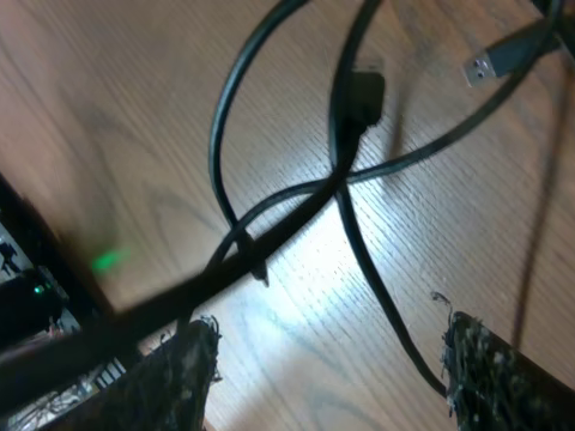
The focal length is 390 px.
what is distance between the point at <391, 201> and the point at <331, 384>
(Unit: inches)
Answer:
roughly 6.0 in
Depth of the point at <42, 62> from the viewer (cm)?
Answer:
roughly 35.8 cm
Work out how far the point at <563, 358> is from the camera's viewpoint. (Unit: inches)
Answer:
roughly 7.8 in
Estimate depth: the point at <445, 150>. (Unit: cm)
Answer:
roughly 20.0 cm
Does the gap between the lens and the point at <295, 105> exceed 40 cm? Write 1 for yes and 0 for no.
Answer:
0
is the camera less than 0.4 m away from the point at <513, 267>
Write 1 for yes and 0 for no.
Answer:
1
